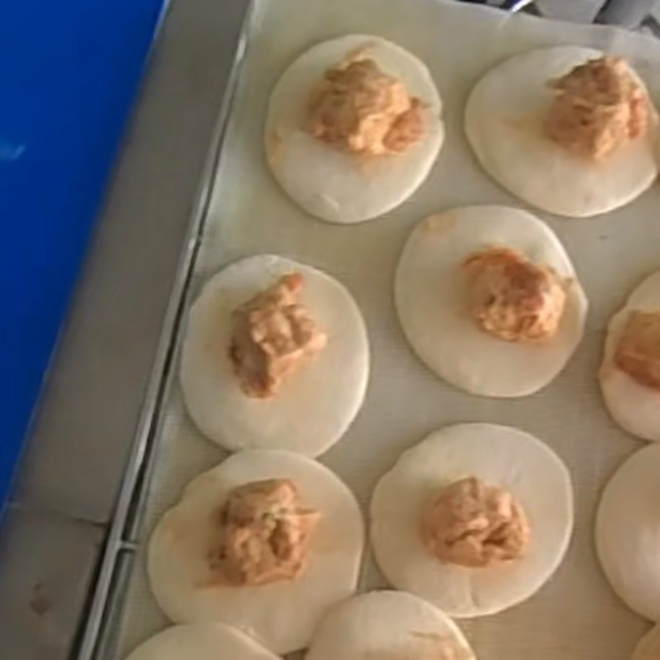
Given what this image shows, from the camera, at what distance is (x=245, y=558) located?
407 mm

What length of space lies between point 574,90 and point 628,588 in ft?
0.768

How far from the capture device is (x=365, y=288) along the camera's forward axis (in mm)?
474

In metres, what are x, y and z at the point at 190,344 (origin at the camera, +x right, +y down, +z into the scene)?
(-0.064, 0.007, 0.451)

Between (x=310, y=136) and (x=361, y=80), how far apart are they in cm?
3.7

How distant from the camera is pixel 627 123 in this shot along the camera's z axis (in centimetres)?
46.7

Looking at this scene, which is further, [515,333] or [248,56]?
[248,56]

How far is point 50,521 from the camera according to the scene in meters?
0.472

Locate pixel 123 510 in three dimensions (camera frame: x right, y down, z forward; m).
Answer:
(-0.095, 0.083, 0.446)

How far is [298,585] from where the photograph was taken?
1.410ft

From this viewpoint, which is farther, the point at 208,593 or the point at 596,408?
the point at 596,408

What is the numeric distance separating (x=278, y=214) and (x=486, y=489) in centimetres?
16.5

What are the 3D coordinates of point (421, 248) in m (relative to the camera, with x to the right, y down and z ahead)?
(0.044, -0.039, 0.469)

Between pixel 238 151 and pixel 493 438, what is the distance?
0.186 m

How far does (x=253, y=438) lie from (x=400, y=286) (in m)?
0.101

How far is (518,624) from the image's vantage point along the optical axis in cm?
44.0

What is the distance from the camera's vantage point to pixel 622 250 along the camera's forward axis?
1.598ft

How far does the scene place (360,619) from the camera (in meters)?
0.424

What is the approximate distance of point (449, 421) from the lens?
45.8 centimetres

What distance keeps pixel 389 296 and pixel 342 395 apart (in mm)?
56
